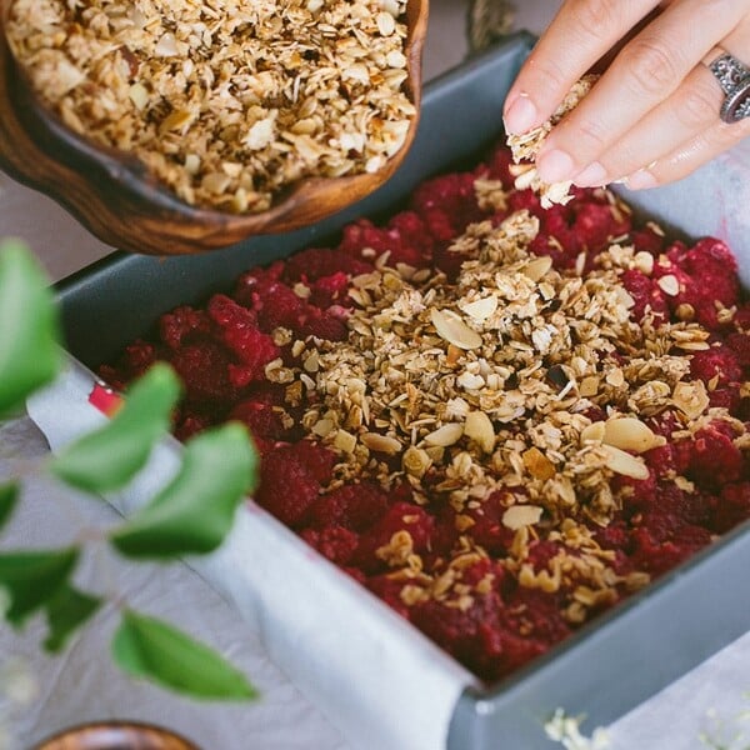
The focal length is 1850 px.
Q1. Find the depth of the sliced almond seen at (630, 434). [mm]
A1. It's roughly 537 millimetres from the lens.

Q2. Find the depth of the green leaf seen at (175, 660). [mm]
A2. It's roughly 408 millimetres from the lens.

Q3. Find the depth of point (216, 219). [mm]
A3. It's roughly 474 millimetres from the lens.

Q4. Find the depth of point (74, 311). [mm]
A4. It's roughly 562 millimetres from the lens.

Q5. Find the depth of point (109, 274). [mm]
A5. It's roughly 568 millimetres from the lens.

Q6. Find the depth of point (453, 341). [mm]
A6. It's roughly 557 millimetres from the lens.

